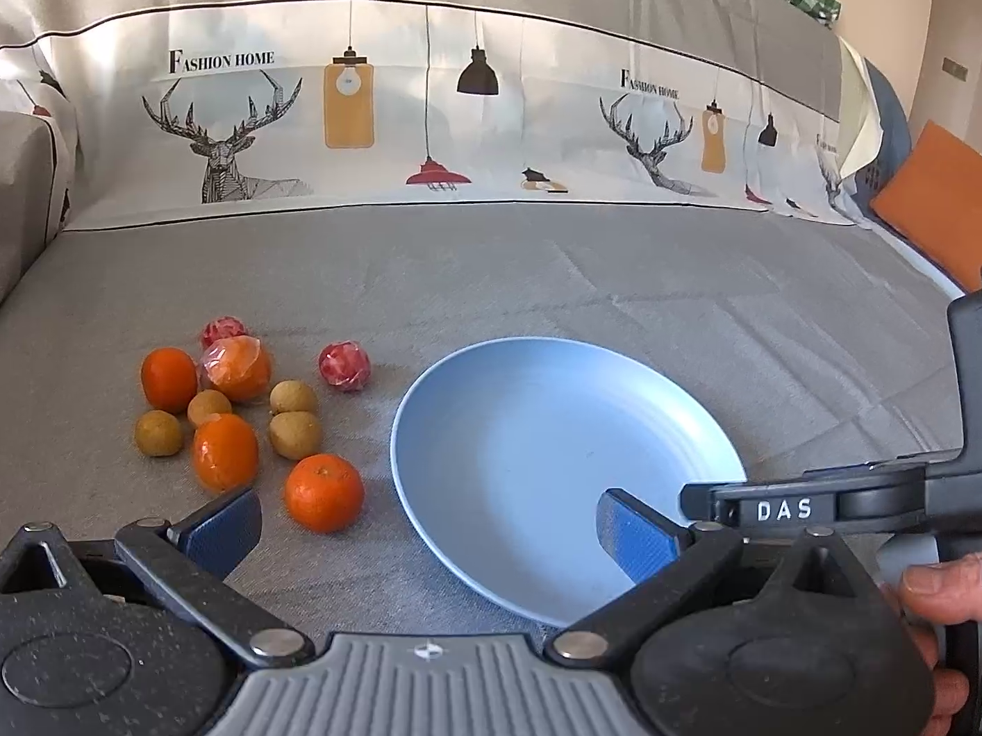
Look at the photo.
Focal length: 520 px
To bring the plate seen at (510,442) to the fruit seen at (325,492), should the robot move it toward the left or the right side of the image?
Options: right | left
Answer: left
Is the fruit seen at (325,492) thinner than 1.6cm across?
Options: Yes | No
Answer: No
